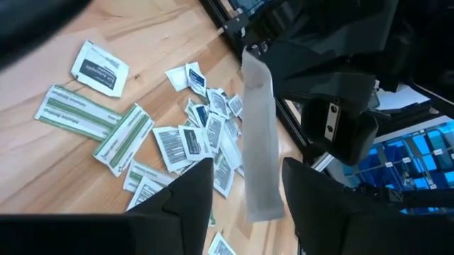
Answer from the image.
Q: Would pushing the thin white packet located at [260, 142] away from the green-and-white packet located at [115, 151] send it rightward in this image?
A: Yes.
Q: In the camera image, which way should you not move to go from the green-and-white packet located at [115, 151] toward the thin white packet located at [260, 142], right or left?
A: Left.
